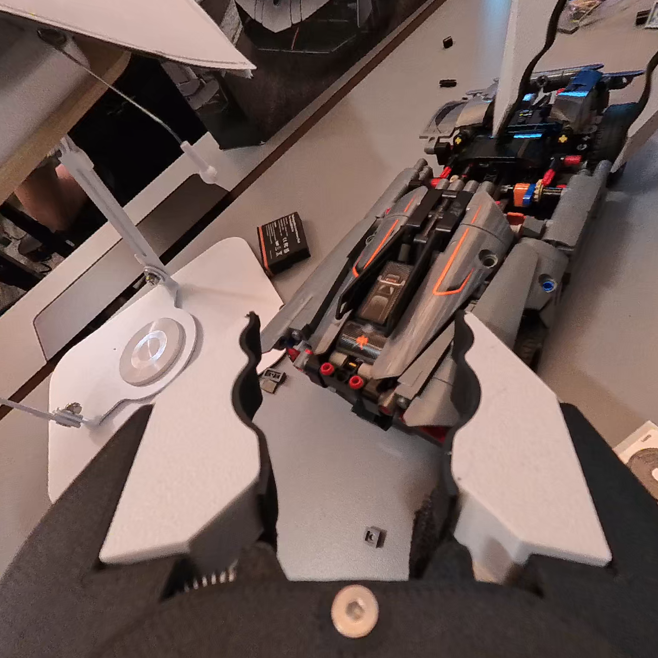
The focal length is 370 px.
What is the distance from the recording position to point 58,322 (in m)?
0.433

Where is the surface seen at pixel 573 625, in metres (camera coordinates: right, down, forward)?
(0.032, 0.038, 0.043)

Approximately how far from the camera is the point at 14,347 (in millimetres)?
445

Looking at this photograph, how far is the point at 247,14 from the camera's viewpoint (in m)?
0.383

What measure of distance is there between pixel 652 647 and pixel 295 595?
0.048m

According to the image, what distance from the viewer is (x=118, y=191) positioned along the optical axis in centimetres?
93.3

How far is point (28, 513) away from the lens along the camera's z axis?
29.7 cm

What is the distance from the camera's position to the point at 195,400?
0.092 m

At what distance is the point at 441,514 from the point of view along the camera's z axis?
6.78 inches

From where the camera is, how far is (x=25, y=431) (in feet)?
1.158

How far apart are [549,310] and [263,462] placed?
0.496ft

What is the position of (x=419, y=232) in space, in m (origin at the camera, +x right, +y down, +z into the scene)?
(0.045, -0.046, 0.182)

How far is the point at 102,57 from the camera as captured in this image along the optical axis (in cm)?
23.5

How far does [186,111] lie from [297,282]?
708 millimetres

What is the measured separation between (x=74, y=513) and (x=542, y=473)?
8.5 cm

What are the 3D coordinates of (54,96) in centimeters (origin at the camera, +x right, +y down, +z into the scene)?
(-13.8, -11.8, 21.2)
